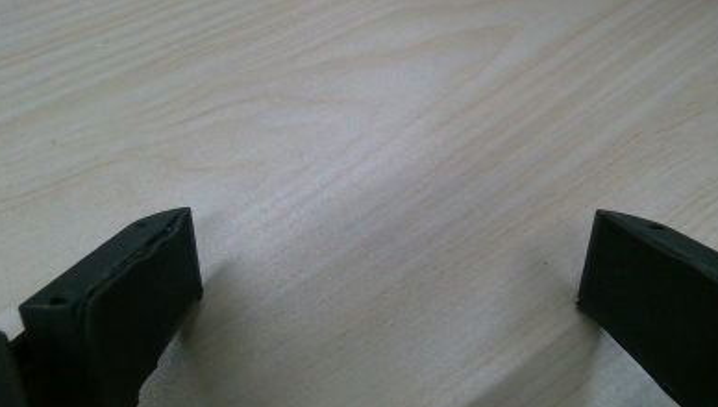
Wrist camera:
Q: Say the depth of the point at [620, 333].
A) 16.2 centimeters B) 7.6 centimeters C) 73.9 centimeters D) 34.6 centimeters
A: B
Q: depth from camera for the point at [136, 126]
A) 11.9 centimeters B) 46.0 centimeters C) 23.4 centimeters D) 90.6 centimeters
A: A
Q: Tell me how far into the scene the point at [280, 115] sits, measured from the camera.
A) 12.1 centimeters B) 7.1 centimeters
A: A
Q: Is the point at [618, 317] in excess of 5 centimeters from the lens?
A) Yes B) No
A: A
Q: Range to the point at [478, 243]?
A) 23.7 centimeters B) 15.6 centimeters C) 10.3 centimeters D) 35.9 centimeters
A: C
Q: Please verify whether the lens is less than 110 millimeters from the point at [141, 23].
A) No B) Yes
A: A
